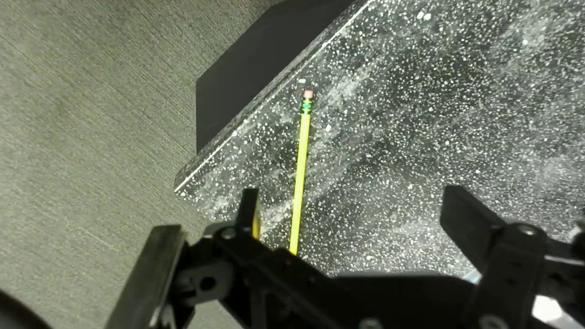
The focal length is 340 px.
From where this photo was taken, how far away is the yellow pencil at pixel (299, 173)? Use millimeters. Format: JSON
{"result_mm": 289}

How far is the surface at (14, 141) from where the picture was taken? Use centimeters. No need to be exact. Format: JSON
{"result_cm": 98}

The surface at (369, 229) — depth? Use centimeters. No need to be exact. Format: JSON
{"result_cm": 33}

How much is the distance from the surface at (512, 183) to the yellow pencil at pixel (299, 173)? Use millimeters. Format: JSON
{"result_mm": 245}

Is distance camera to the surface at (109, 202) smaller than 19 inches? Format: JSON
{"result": false}

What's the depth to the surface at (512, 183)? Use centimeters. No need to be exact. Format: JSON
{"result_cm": 36}

